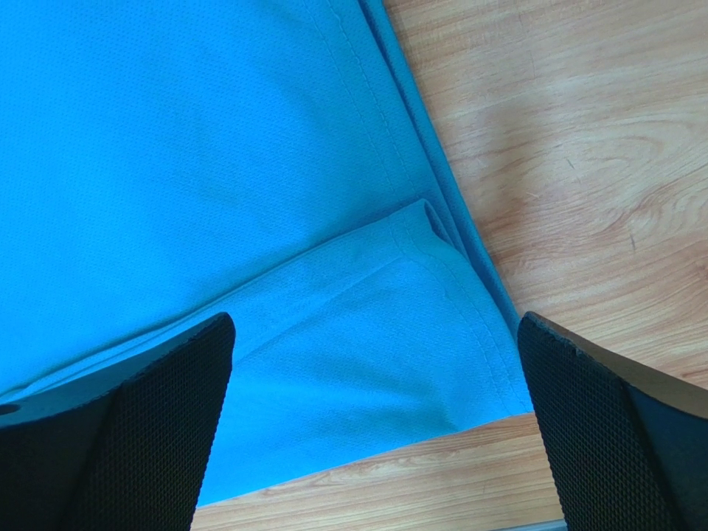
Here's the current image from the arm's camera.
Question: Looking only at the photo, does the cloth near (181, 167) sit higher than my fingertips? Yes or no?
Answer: Yes.

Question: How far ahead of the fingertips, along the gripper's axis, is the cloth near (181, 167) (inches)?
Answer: About 2.7 in.

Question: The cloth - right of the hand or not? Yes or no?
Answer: No.

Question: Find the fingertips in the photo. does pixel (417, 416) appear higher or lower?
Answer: Lower.

